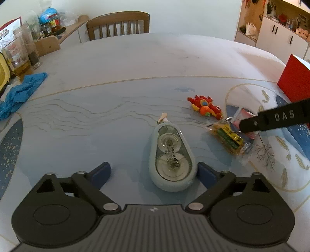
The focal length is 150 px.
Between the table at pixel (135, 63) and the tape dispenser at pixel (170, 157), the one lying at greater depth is the table.
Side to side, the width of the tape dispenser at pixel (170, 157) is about 5 cm.
